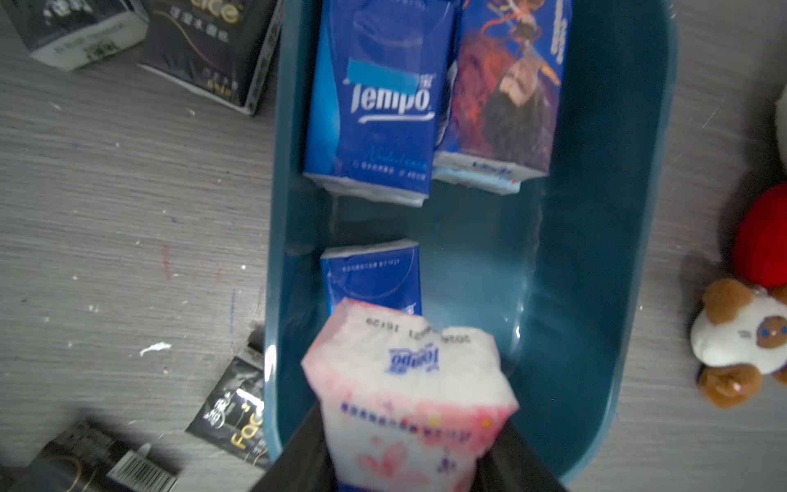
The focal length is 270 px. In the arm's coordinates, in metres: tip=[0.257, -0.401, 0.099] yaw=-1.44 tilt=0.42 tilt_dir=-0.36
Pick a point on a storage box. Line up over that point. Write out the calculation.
Storage box: pixel (596, 256)
Where the gripper would land: (372, 306)
Gap right in the image ≈ 0.107 m
Gap up in the image ≈ 0.036 m
Image right, in the arm's axes = (cos(yaw), sin(yaw)) = (cos(-1.44), sin(-1.44)) = (0.130, -0.991)
Image up, in the arm's axes = (-sin(yaw), cos(yaw)) = (0.991, 0.130)
Move = gap right × image right + gap up × image up = 0.107 × (0.130, -0.991) + 0.036 × (0.991, 0.130) = (0.050, -0.101) m
Target = tip + move = (0.257, -0.401) + (0.050, -0.101) = (0.307, -0.502) m
Length of the move = √(0.050² + (-0.101)²) = 0.113 m
Lined up already (within 0.02 m)? 0.113 ≥ 0.02, so no
